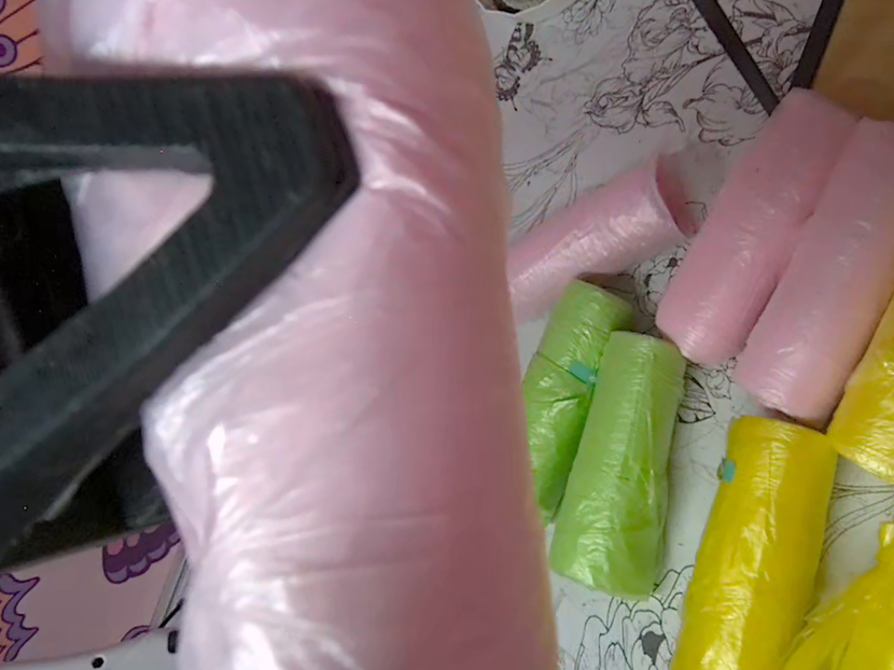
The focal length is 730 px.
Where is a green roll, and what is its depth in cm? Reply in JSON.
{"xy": [616, 498], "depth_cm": 39.3}
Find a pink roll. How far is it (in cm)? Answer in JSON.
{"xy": [818, 323], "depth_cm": 35.3}
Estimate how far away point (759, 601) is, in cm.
33.5
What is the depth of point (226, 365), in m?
0.092
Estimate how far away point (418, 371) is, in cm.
9.3
